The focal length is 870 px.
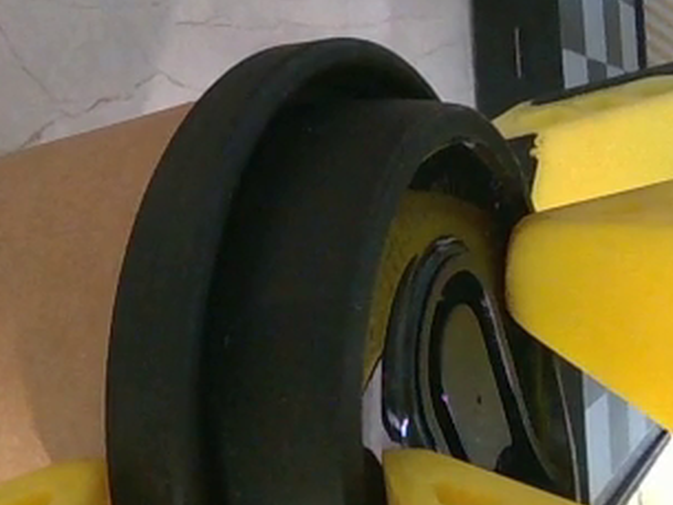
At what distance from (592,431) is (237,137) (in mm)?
358

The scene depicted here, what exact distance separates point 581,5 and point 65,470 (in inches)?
15.32

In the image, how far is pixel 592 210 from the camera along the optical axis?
0.12 metres

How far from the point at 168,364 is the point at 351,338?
0.02m

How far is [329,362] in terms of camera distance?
0.272ft

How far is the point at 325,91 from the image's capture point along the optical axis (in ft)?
0.36

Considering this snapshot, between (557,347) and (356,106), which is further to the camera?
(557,347)

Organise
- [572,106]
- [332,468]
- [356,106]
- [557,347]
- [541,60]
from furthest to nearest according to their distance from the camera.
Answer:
[541,60] → [572,106] → [557,347] → [356,106] → [332,468]

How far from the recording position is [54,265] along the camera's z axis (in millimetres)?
104

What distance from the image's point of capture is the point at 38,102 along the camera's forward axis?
0.18 metres

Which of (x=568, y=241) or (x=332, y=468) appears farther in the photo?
(x=568, y=241)

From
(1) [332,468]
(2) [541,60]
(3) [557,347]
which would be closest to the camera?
(1) [332,468]

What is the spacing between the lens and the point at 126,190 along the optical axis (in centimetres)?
10.3

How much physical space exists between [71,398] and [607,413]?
1.254 feet

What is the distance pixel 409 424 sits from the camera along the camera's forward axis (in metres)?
0.11

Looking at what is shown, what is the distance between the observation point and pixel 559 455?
14.4cm

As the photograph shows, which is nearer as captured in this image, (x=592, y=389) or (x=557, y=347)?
(x=557, y=347)

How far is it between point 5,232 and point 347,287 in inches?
2.11

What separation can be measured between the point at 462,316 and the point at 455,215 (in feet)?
0.04

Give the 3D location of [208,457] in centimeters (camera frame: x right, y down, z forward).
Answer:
(-1.3, 2.0, 8.7)

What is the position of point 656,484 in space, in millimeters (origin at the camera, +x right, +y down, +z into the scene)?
(230, 167, 678)

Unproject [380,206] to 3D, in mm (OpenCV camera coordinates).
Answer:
(4, -5, 89)

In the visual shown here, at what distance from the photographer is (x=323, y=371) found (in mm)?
83
